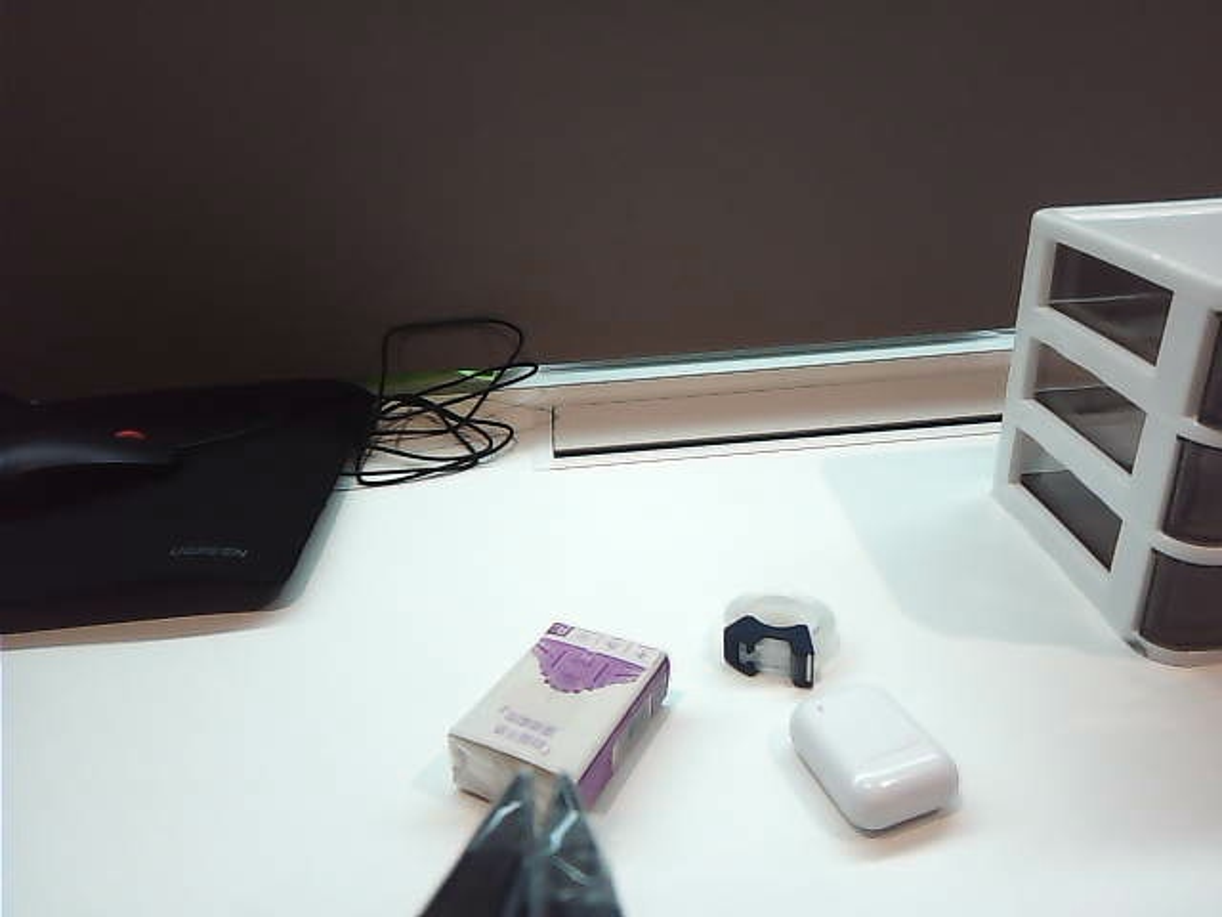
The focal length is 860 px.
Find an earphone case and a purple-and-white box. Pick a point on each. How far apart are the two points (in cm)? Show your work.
Earphone case: pixel (873, 753), depth ≈ 29.7 cm
Purple-and-white box: pixel (560, 709), depth ≈ 31.3 cm
Difference in the image plane ≈ 10.9 cm
Depth difference = 31.3 - 29.7 = 1.6 cm
Total distance = sqrt(difference in the image plane^2 + depth difference^2) = sqrt(10.9^2 + 1.6^2) = 11.0 cm
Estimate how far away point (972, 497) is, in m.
0.495
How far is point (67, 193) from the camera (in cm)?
59.4
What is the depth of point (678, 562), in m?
0.451
